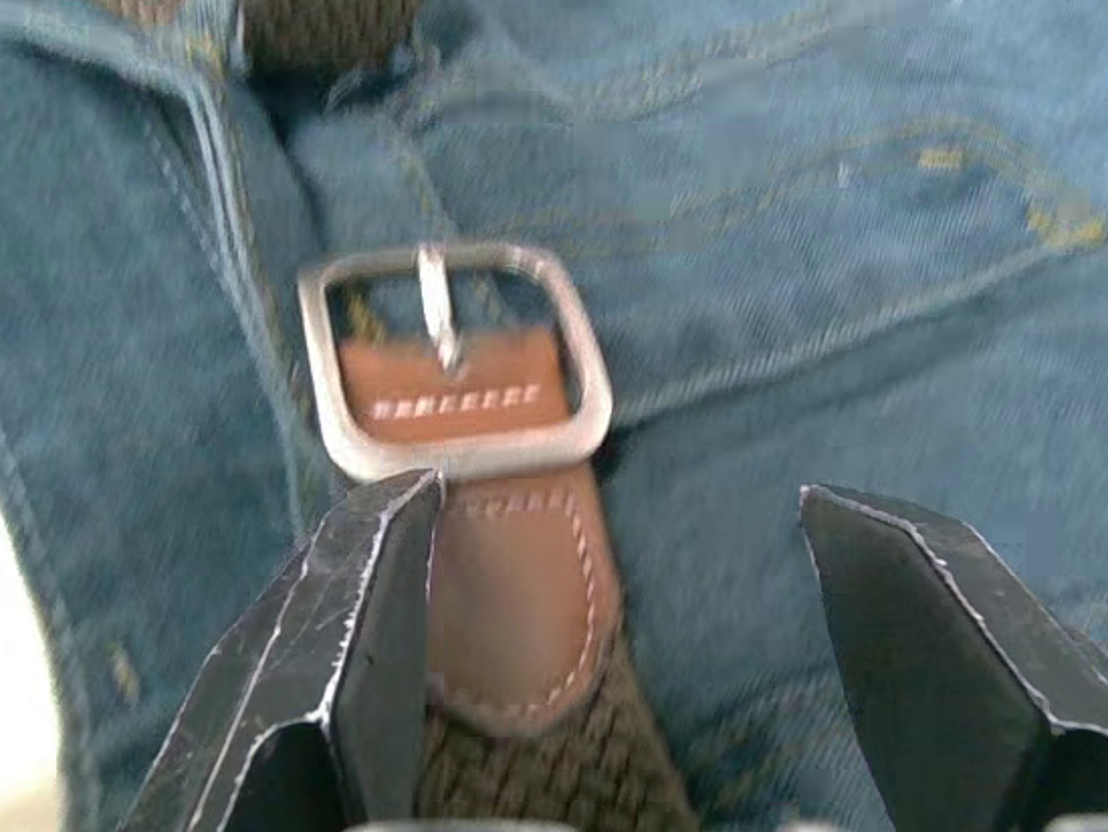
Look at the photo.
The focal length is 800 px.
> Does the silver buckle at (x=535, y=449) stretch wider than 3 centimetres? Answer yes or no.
Yes.
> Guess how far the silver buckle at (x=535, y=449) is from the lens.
Roughly 11.0 centimetres from the viewpoint.
